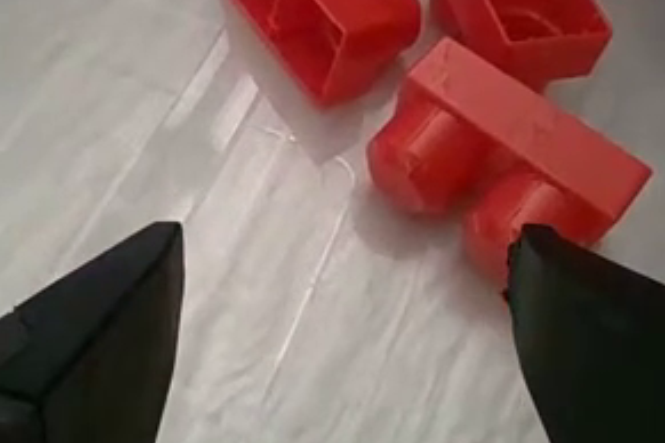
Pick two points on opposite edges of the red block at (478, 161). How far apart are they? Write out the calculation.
True size ≈ 5.9 cm
Opposite edges: (396, 107), (598, 240)
Apparent size = √((598 - 396)² + (240 - 107)²) = 242 px
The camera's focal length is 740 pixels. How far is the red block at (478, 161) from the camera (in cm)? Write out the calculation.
Distance = focal length × true size / apparent size = 740 × 5.9 / 242 = 18.0 cm
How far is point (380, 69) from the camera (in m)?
0.226
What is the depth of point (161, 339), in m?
0.093
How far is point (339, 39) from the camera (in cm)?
22.0
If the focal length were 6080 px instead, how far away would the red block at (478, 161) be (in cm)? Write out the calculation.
Distance = focal length × true size / apparent size = 6080 × 5.9 / 242 = 148.2 cm
